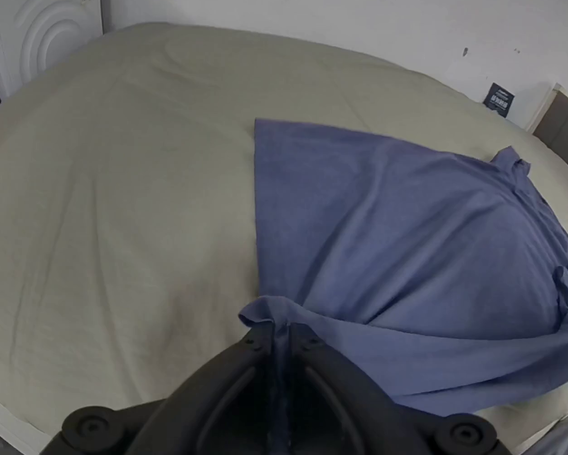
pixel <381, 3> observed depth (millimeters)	688
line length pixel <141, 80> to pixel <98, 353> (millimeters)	457
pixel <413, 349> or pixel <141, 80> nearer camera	pixel <413, 349>
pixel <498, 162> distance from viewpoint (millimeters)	373
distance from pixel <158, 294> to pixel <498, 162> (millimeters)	574
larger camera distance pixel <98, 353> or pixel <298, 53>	pixel <298, 53>
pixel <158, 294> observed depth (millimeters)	178
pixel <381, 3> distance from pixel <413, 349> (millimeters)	1115
